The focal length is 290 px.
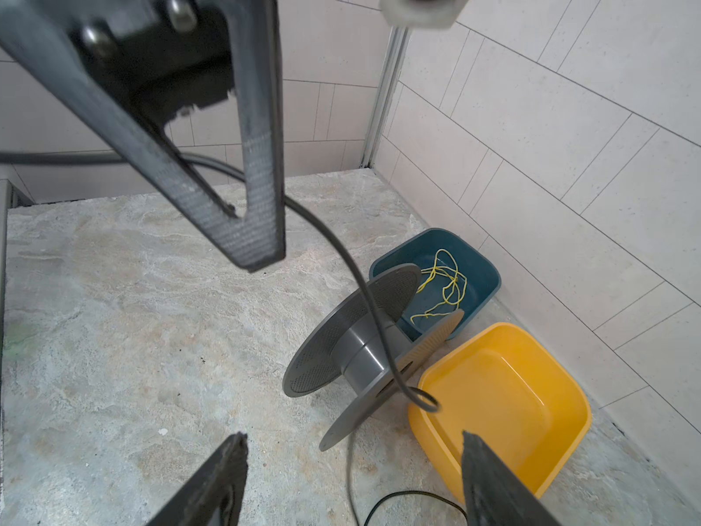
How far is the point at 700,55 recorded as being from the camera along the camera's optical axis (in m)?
0.356

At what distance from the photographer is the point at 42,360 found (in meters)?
0.338

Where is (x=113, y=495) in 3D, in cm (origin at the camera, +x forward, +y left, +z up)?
(27.4, 23.1, -21.2)

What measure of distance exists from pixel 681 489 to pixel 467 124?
0.663 metres

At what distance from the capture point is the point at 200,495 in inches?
2.61

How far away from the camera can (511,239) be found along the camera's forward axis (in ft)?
1.889

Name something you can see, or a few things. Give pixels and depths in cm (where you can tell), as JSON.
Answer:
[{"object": "yellow-green cord", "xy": [442, 287]}, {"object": "blue tub", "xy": [483, 268], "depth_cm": 55.8}]

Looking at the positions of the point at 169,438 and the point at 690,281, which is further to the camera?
the point at 690,281

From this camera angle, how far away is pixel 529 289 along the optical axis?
56.6 centimetres

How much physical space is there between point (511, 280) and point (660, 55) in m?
0.350

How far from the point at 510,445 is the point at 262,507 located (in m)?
0.330

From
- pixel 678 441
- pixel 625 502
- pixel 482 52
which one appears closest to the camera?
pixel 625 502

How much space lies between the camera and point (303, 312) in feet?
1.525

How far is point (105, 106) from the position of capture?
7.7 centimetres

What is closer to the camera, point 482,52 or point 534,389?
point 534,389

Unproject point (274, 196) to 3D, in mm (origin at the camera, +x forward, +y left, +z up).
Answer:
(93, 24, 19)

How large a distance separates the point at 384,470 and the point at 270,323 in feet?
0.782

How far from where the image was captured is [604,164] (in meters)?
0.442
